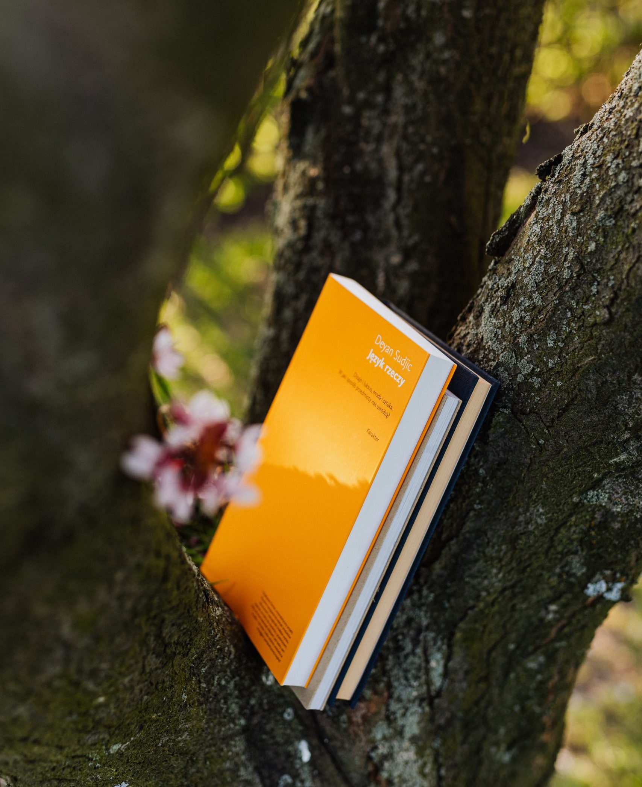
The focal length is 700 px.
How far apart, point to point, are the orange book cover at <311, 470> and the pink blossom at <198, 459>?
[A] 0.010 m [B] 0.086 m [C] 0.021 m [D] 0.042 m
B

Tell me the distance between the navy blue book cover at <460, 391> and point <571, 649>.
[A] 0.121 m [B] 0.220 m
B

Depth reading at the orange book cover at <311, 470>?
[A] 0.420 m [B] 1.416 m [C] 2.598 m [D] 0.771 m
A

The pink blossom at <198, 459> — depth?
[A] 0.208 m [B] 0.358 m [C] 0.070 m [D] 0.121 m
B

